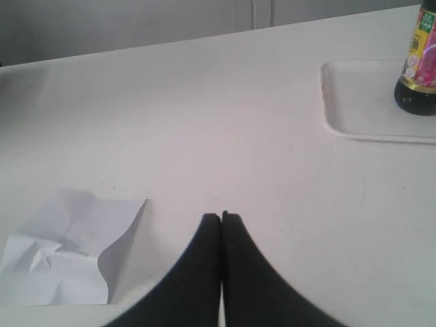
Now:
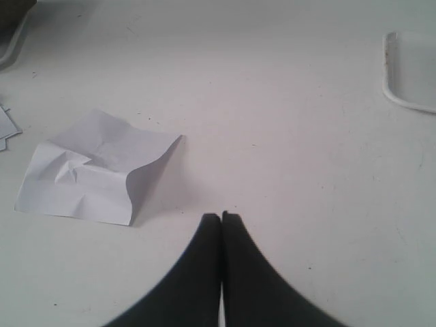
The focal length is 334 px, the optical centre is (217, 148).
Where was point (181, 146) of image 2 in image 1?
[147, 210]
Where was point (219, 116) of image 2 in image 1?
[179, 173]
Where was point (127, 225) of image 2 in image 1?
[105, 303]
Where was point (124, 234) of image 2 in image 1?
[103, 312]
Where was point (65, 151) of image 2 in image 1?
[35, 240]
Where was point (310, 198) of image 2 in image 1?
[270, 244]
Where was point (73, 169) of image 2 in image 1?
[46, 257]
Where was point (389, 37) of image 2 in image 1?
[323, 69]
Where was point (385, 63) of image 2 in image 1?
[323, 96]
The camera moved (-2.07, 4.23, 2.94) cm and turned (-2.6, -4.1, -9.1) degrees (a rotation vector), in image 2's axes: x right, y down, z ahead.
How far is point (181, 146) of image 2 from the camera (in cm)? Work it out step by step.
In image 1: (147, 210)
Lens distortion: small
With the camera's turn undone = (147, 210) rotated by (2.6, 4.1, 9.1) degrees = (164, 184)
Disparity in y = 184 − 146 = 38 px
Pixels from centre = 184 − 148 = 36 px
Depth = (focal length × move down − pixels from centre × move ahead) / disparity = (334 × 4.23 − 36 × 2.94) / 38 = (1412.82 − 105.84) / 38 = 1306.98 / 38 = 34.4 cm
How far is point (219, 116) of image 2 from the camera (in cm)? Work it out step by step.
In image 1: (179, 173)
Lens distortion: small
With the camera's turn undone = (179, 173) rotated by (2.6, 4.1, 9.1) degrees = (201, 153)
Disparity in y = 153 − 116 = 37 px
Pixels from centre = 153 − 148 = 5 px
Depth = (focal length × move down − pixels from centre × move ahead) / disparity = (334 × 4.23 − 5 × 2.94) / 37 = (1412.82 − 14.7) / 37 = 1398.12 / 37 = 37.8 cm
